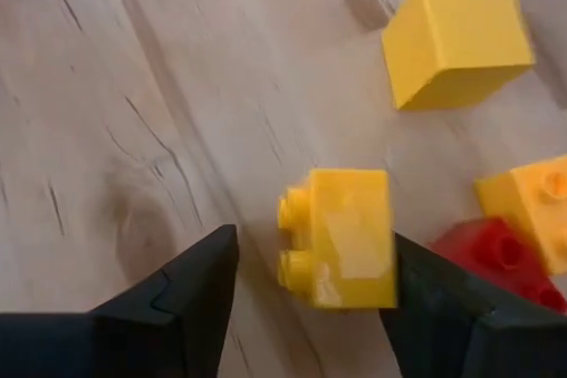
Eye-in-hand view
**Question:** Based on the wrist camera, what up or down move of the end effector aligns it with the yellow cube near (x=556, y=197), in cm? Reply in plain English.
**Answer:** 1.7 cm up in the wrist view.

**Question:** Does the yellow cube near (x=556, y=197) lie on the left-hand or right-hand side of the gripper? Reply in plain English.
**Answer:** Right, I think.

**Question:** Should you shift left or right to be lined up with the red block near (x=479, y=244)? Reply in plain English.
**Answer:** Right, that's it.

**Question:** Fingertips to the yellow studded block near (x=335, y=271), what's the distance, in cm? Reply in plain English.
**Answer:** The fingertips are 3.2 cm from the yellow studded block near (x=335, y=271).

